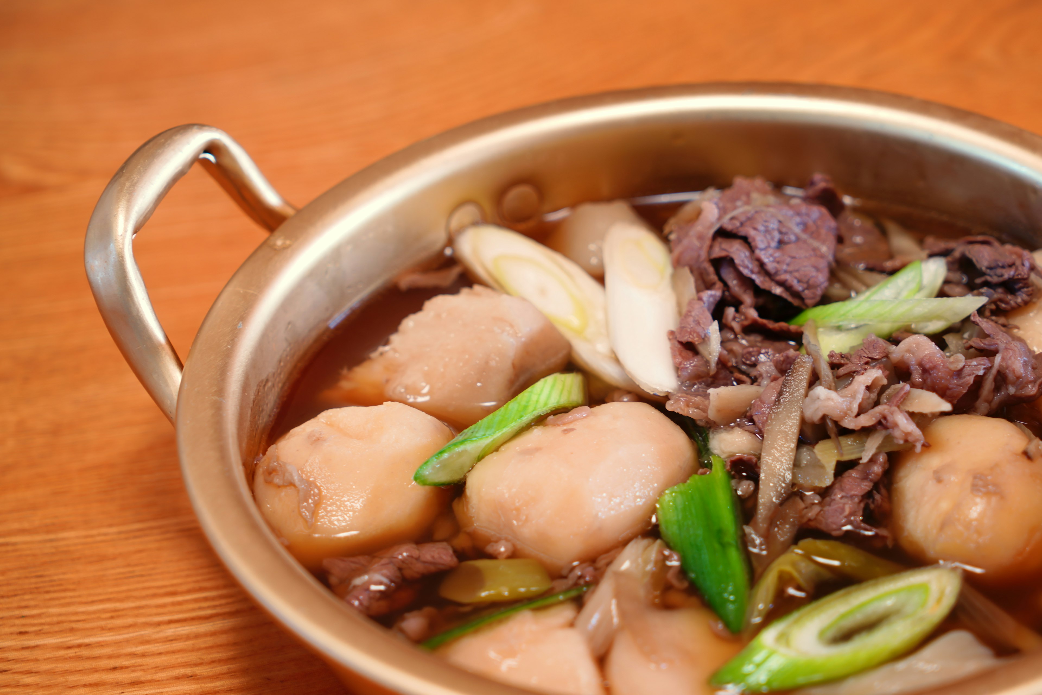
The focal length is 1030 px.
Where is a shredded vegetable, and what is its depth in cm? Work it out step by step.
Position in the image: (500, 428)
Edge pixels: (417, 480), (581, 376)
Size in pixels = sqrt((581 - 417)^2 + (480 - 376)^2) = 194 px
Actual size ≈ 4.2 cm
Distance = focal length * actual size / size in pixels = 1030 * 4.2 / 194 = 22.3 cm
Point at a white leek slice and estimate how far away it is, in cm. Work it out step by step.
Position in the image: (546, 291)
Edge pixels: (473, 226), (636, 387)
Size in pixels = sqrt((636 - 473)^2 + (387 - 226)^2) = 229 px
Actual size ≈ 5.9 cm
Distance = focal length * actual size / size in pixels = 1030 * 5.9 / 229 = 26.5 cm
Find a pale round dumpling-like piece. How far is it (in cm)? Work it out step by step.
Position in the image: (460, 356)
Edge pixels: (330, 392), (558, 331)
Size in pixels = sqrt((558 - 330)^2 + (392 - 331)^2) = 236 px
Actual size ≈ 5.6 cm
Distance = focal length * actual size / size in pixels = 1030 * 5.6 / 236 = 24.4 cm
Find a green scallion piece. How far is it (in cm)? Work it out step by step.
Position in the image: (889, 313)
Edge pixels: (791, 321), (987, 300)
Size in pixels = sqrt((987 - 791)^2 + (321 - 300)^2) = 197 px
Actual size ≈ 4.5 cm
Distance = focal length * actual size / size in pixels = 1030 * 4.5 / 197 = 23.5 cm
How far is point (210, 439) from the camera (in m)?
0.199
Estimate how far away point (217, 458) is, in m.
0.196
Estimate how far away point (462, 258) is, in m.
0.275
